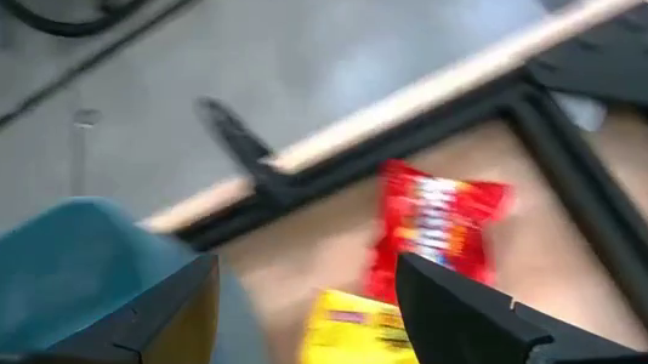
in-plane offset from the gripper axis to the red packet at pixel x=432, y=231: Right by 7.6 cm; down by 3.6 cm
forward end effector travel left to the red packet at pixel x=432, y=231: 10.2 cm
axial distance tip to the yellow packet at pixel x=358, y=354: 6.0 cm
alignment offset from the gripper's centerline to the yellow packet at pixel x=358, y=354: Right by 3.0 cm; down by 8.4 cm
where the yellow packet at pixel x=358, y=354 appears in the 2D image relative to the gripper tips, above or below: Below
